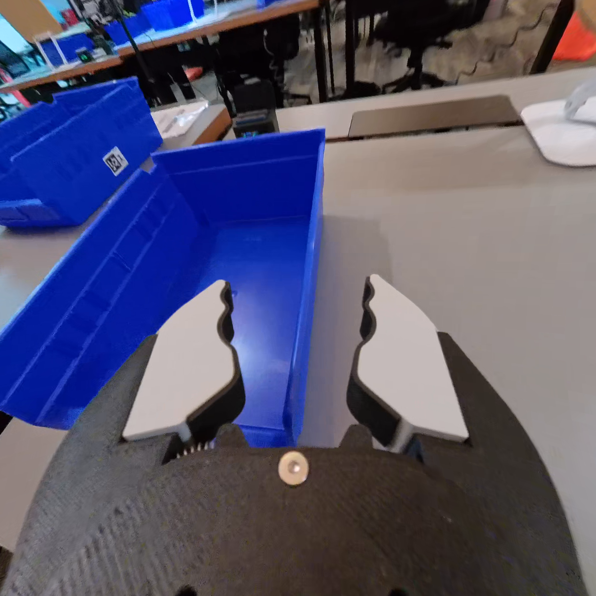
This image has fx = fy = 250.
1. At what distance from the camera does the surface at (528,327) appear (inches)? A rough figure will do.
About 8 in.
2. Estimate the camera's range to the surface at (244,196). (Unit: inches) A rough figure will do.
About 13 in.
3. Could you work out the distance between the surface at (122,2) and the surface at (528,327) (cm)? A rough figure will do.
About 320 cm.
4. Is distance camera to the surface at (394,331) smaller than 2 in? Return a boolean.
False
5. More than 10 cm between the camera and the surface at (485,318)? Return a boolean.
True
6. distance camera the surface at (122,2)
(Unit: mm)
About 1891 mm.
